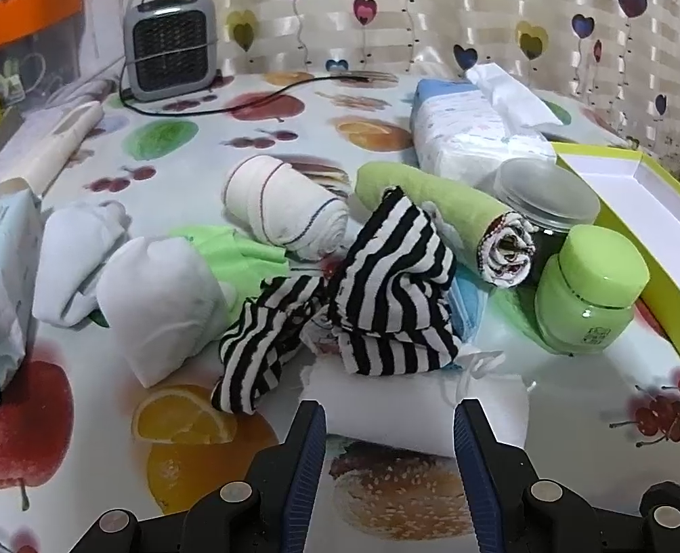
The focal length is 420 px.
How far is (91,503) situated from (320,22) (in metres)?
0.665

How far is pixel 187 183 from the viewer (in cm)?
32.6

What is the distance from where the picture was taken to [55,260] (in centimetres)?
20.4

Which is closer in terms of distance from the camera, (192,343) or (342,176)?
(192,343)

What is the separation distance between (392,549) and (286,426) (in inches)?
2.88

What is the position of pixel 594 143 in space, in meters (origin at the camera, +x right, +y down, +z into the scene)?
(0.313, -0.174, 0.436)

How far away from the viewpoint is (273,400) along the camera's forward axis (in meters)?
0.192

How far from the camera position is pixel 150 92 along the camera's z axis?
462 millimetres

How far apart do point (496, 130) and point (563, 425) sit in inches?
7.70

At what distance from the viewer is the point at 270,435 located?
0.179m

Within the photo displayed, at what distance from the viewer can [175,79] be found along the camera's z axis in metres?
0.464

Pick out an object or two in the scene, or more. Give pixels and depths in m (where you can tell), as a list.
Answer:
- table [49, 521]
- white roll [415, 402]: 0.165 m

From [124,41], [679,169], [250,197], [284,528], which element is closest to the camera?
[284,528]

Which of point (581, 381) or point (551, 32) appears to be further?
point (551, 32)

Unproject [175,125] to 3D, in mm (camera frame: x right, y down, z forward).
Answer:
(-185, -168, 417)

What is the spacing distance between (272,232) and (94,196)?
19.8cm

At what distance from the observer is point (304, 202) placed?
0.772 ft

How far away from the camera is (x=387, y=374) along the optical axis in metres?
0.167
